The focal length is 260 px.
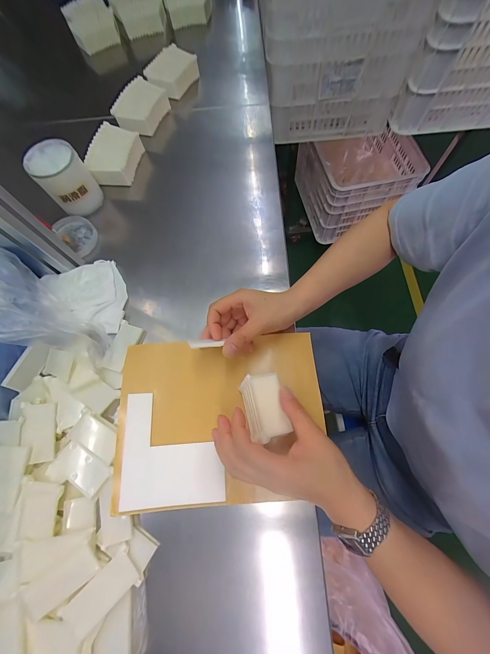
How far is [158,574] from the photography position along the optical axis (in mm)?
349

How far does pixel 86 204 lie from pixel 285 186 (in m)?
1.109

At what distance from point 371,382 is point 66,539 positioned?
20.47 inches

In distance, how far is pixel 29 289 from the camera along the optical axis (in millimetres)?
369

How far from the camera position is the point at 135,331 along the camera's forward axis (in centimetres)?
40.7

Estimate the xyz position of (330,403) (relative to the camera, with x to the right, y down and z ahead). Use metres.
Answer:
(0.187, 0.168, 0.555)

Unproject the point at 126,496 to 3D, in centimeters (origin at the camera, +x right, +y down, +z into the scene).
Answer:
(-14.5, 20.9, 31.8)

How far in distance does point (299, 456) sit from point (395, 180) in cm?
97.7

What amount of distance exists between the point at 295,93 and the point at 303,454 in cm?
81.2

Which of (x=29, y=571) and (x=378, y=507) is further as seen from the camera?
(x=29, y=571)

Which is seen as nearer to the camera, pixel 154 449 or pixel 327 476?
pixel 327 476

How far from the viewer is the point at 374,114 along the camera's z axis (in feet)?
2.182

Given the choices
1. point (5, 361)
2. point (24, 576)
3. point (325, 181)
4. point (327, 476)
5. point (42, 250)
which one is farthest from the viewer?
point (325, 181)

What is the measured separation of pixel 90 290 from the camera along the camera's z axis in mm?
430

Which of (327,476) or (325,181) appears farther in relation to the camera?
(325,181)

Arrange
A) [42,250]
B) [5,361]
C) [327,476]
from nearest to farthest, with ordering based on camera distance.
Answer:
1. [327,476]
2. [5,361]
3. [42,250]

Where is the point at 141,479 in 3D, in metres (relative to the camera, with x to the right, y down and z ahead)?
(-0.130, 0.193, 0.326)

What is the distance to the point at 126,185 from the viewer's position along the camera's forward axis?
0.526m

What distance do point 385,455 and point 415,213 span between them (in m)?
0.390

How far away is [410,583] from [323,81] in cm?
90.0

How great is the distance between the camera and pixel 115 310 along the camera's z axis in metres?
0.419

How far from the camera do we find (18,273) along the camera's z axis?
1.207 feet

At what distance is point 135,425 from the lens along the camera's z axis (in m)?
0.347
